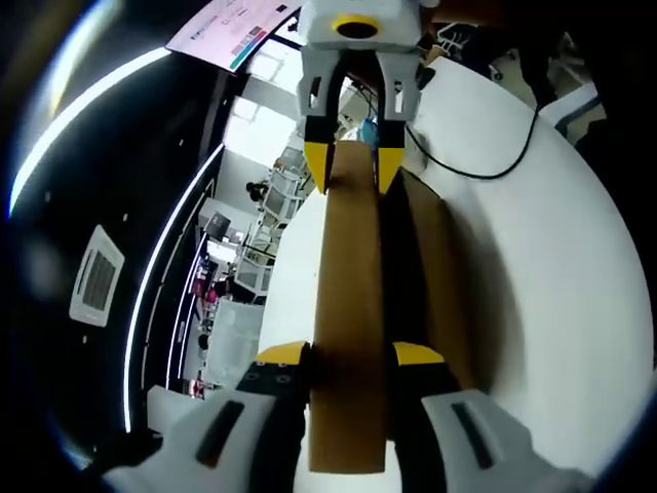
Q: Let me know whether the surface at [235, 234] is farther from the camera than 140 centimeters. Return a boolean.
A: true
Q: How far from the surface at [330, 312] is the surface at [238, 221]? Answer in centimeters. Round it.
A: It comes to 625 centimeters.
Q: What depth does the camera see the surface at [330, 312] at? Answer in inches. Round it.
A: 5 inches from the camera.
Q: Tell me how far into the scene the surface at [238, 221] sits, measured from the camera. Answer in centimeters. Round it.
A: Roughly 558 centimeters from the viewpoint.
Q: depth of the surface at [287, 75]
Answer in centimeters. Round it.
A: Somewhere near 339 centimeters.
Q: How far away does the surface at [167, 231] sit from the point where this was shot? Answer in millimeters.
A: Around 3244 millimeters.
